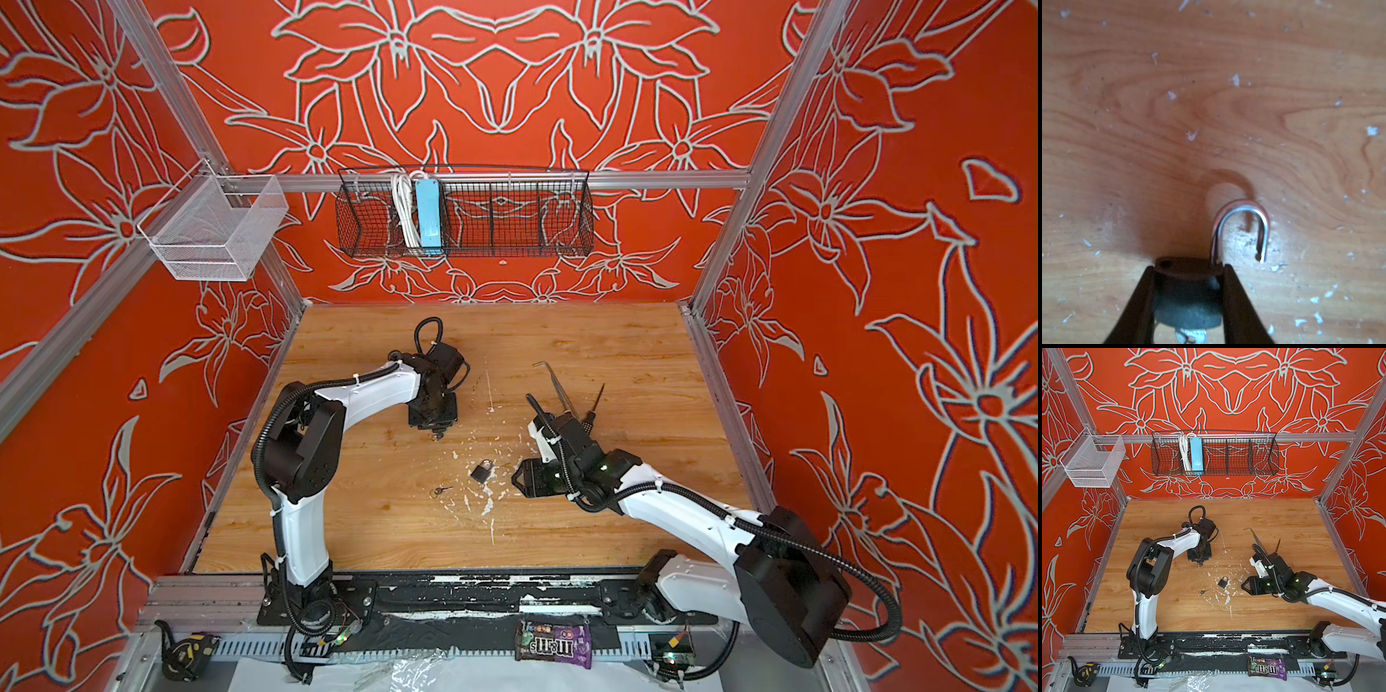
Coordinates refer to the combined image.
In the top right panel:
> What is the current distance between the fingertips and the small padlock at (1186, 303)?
1.1 centimeters
